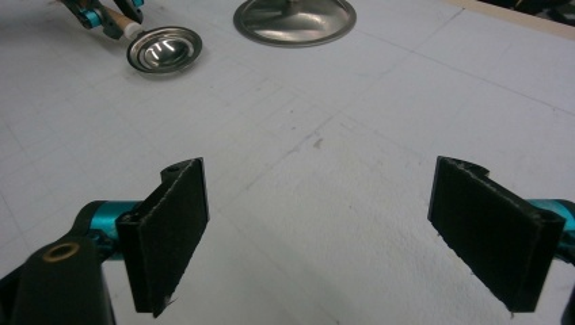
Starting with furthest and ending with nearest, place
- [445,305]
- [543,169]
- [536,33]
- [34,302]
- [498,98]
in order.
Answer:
[536,33]
[498,98]
[543,169]
[445,305]
[34,302]

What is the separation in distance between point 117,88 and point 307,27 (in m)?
0.204

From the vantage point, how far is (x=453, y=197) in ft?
0.294

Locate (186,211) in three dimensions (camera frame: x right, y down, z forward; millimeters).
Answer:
(-29, 14, 84)

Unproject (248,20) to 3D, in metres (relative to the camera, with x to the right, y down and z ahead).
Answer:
(-0.044, -0.164, 0.341)

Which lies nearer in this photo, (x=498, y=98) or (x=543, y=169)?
(x=543, y=169)

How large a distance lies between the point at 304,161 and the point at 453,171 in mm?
126

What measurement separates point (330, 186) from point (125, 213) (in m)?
0.142

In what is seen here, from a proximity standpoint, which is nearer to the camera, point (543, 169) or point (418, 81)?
point (543, 169)

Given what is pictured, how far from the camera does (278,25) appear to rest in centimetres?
33.0

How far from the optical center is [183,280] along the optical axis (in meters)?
0.158

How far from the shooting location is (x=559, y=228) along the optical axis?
6.2cm

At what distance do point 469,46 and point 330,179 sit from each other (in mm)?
231

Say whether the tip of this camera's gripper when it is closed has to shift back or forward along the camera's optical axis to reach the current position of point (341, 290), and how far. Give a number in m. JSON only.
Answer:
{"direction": "forward", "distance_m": 0.040}

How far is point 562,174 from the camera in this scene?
19.4 cm

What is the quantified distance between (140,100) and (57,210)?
0.113 m

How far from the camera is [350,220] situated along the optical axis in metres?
0.178

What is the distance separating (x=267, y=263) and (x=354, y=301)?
0.161ft

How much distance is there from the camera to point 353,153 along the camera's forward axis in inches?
8.37

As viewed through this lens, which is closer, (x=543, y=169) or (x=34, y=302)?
(x=34, y=302)

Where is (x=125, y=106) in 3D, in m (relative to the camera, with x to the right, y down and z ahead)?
(-0.142, -0.049, 0.257)

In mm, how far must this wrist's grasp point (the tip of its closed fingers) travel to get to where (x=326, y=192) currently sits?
82

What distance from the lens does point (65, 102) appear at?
26.4cm

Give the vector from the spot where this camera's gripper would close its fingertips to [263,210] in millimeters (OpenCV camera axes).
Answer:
(-23, 24, 72)

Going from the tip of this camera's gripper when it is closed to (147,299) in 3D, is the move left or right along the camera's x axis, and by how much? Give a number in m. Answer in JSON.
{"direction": "left", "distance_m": 0.040}

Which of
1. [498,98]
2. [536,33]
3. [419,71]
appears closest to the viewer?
[498,98]

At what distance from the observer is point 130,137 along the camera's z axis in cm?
23.2
